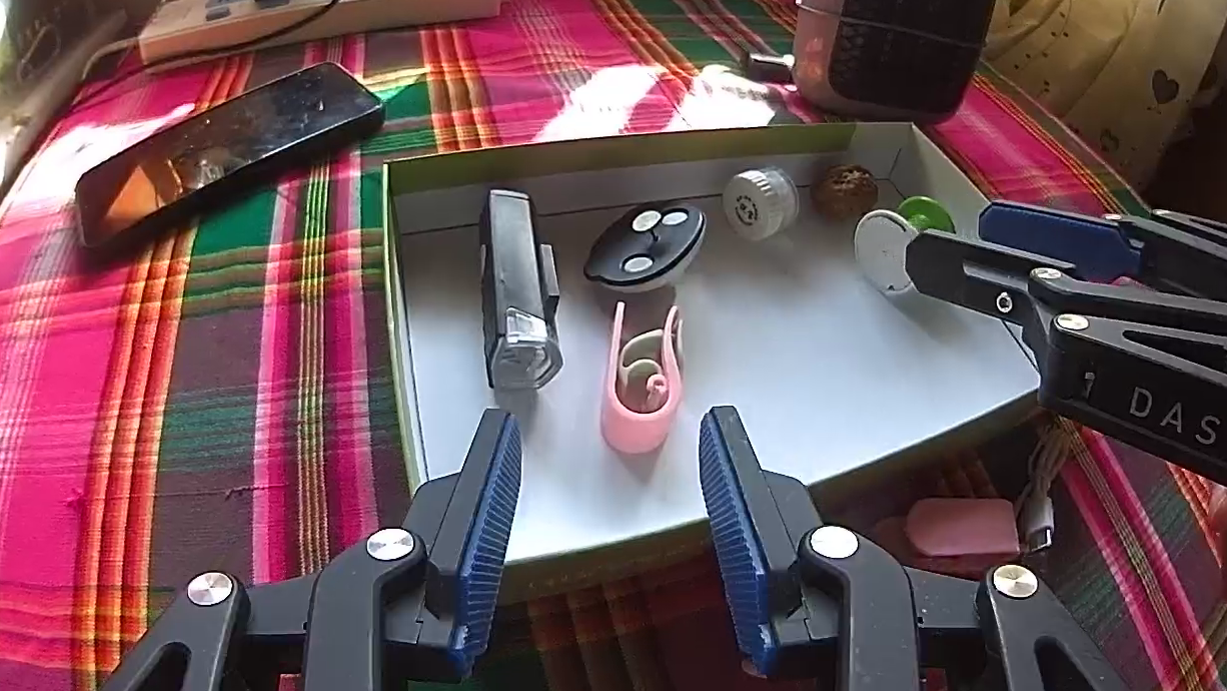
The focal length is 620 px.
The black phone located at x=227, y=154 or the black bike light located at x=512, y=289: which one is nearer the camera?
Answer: The black bike light.
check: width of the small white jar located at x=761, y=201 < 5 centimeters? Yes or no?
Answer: Yes.
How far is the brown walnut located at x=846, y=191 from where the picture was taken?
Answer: 24.5 centimeters.
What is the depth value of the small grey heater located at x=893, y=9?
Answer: 28.2 centimeters.
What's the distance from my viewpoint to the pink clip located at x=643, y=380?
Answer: 18.3 centimeters.
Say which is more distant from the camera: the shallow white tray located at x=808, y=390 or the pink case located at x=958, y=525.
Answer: The shallow white tray.
